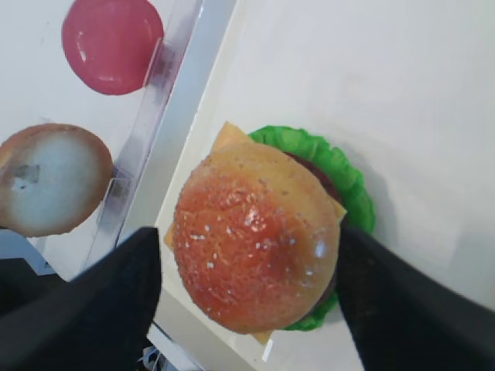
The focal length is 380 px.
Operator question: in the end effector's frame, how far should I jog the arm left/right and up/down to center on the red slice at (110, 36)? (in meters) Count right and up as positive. [-0.101, 0.059]
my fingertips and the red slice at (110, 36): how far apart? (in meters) 0.228
